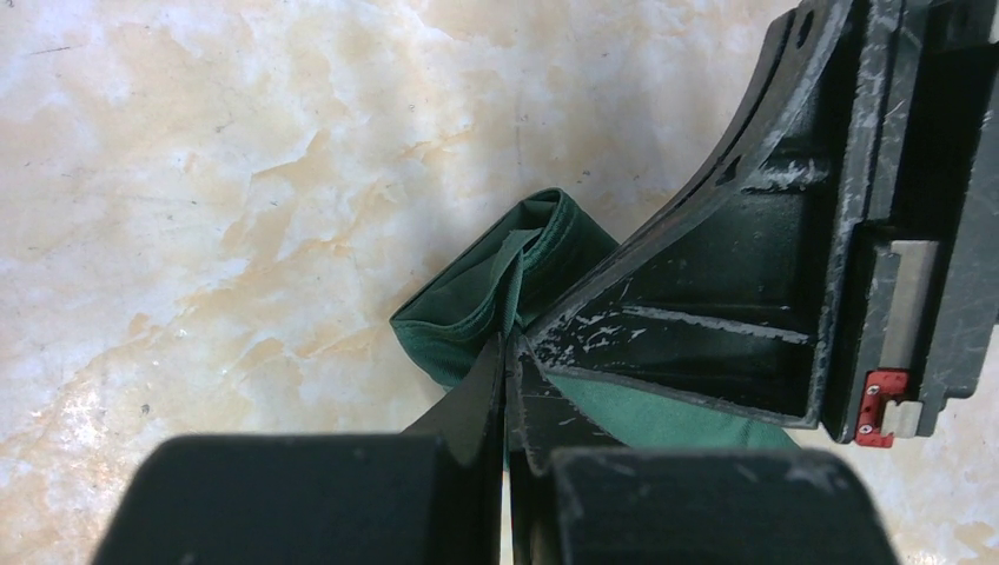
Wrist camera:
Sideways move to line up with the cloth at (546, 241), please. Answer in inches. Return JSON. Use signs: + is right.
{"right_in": 0.5}
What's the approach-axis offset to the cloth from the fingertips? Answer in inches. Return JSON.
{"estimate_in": 1.3}
